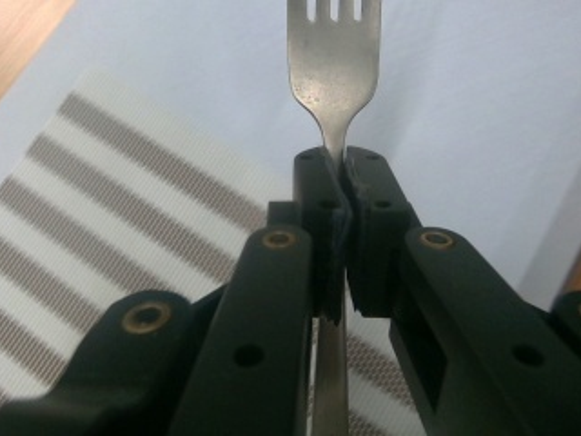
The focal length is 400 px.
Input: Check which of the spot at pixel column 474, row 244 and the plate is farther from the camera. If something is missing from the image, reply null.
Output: null
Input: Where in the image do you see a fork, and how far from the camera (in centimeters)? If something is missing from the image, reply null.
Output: column 336, row 62, 11.0 cm
